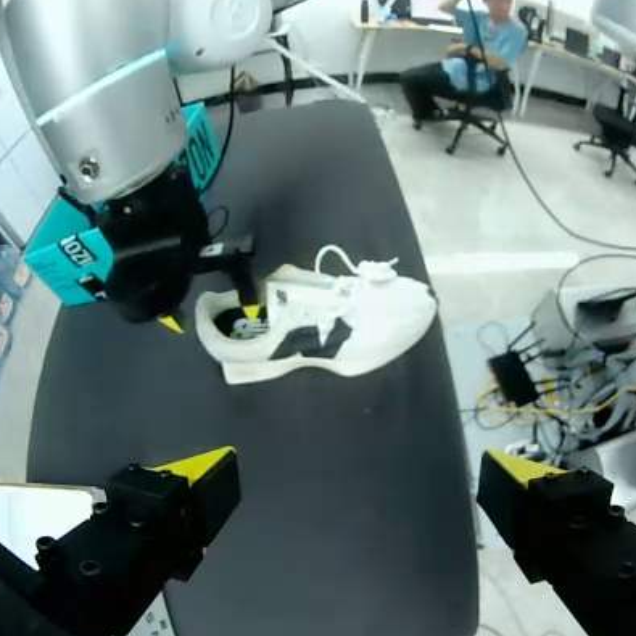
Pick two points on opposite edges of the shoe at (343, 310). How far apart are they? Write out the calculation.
Physical size ≈ 25.5 cm
Edges: (217, 360), (417, 282)
Size in the image = √((417 - 217)² + (360 - 282)²) = 215 px
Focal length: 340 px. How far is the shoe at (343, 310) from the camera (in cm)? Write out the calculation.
Depth = focal length · physical size / size in the image = 340 · 25.5 / 215 = 40.3 cm
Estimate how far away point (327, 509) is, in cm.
33.8
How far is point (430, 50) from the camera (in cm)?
236.9
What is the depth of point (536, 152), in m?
2.068
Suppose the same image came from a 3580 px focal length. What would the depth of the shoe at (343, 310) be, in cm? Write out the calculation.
Depth = focal length · physical size / size in the image = 3580 · 25.5 / 215 = 424.6 cm
